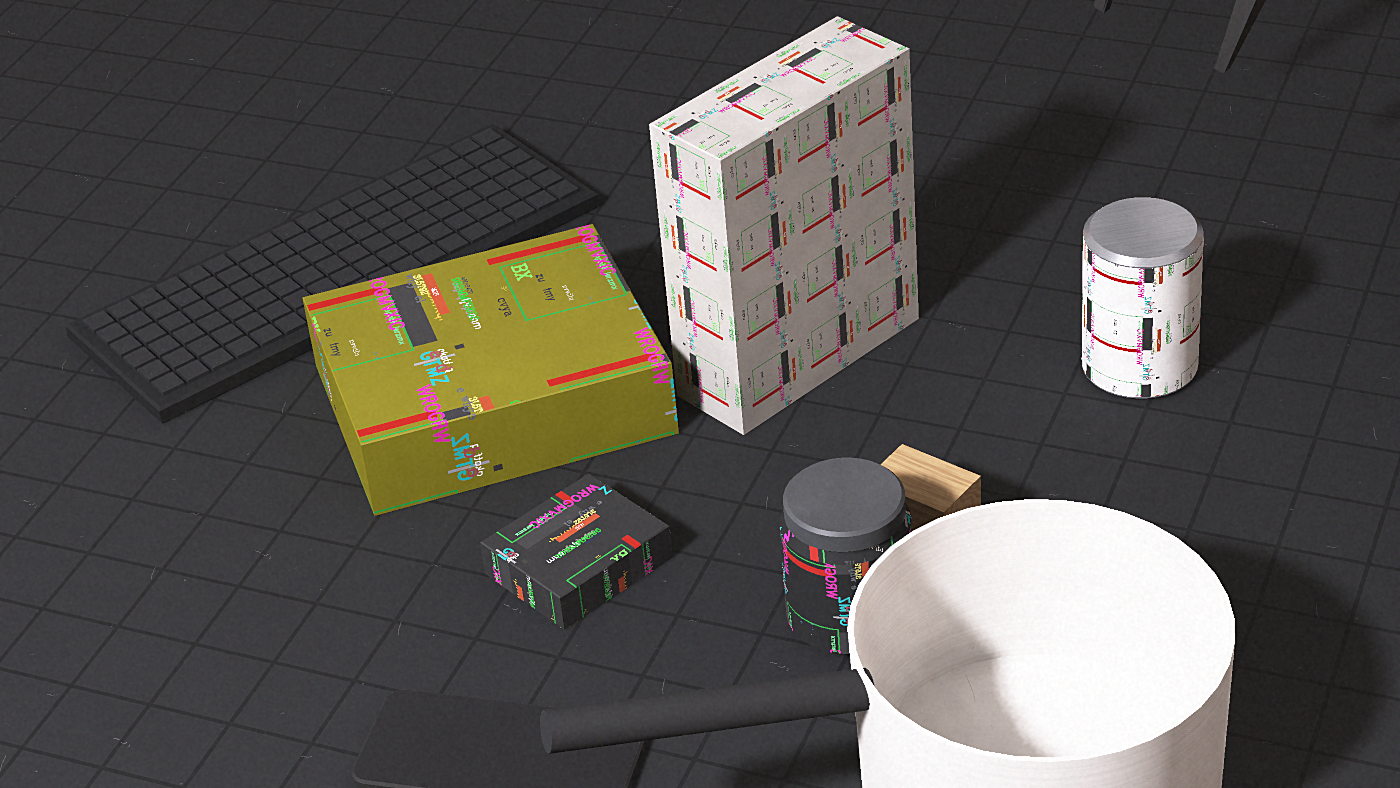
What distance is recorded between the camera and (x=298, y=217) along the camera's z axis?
6.568 feet

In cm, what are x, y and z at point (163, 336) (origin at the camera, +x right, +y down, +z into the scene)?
(-36.1, -3.9, 189.8)

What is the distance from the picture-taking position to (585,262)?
6.083 feet

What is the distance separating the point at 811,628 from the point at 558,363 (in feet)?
0.871

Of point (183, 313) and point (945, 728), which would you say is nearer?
point (945, 728)

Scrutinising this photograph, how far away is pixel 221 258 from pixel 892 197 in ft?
1.594

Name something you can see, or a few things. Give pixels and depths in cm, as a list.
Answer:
- box (576, 550): 167.5 cm
- jar (836, 542): 157.0 cm

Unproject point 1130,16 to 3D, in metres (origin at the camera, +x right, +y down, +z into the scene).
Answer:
(0.330, -0.289, 2.159)

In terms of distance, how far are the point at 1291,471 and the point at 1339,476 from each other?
0.094 ft

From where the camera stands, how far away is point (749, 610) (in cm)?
166.2

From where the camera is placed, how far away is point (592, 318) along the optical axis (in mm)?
1805

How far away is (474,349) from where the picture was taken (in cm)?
178.8

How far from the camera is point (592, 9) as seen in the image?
2229 millimetres

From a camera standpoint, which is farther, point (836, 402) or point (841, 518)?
point (836, 402)

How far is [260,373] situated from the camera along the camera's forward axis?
1.878 meters

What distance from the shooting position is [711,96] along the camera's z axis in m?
1.718

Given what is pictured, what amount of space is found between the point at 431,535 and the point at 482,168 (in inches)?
15.09

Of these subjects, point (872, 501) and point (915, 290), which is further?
point (915, 290)
